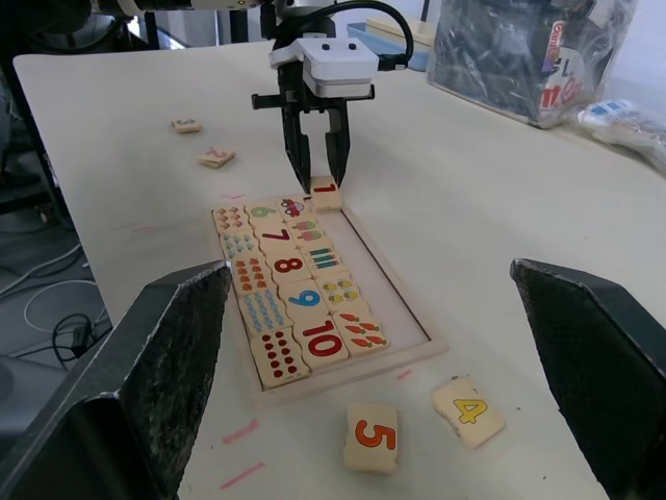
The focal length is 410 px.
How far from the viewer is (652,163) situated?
49.1 centimetres

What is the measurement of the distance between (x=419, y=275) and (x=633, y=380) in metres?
0.255

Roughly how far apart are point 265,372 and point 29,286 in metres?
1.325

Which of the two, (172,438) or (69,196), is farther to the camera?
(69,196)

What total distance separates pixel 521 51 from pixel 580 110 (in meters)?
0.115

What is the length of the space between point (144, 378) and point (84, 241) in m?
0.311

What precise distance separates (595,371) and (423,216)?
1.028 feet

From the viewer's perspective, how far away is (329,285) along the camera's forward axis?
11.62 inches

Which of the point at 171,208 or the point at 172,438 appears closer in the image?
the point at 172,438

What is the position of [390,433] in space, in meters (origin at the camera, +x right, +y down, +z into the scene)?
(0.031, 0.099, 0.213)

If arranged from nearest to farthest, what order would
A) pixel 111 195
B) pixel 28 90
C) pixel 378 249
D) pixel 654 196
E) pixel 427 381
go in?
pixel 427 381, pixel 378 249, pixel 111 195, pixel 654 196, pixel 28 90

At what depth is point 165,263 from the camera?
30.6cm

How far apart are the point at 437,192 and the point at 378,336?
202mm

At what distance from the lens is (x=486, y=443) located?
21.6cm

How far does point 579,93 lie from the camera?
54.7 centimetres

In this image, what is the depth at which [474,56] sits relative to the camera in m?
0.604

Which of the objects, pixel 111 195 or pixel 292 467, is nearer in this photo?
pixel 292 467

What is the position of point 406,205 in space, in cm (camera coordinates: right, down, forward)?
(7.2, -4.0, 38.9)

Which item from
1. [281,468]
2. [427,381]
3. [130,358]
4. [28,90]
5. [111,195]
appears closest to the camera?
[130,358]

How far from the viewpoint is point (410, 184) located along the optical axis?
41.8 centimetres

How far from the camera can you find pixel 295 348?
0.251 m

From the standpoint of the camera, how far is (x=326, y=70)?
0.268 m

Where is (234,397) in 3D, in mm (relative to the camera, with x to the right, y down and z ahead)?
(-55, 84, 228)
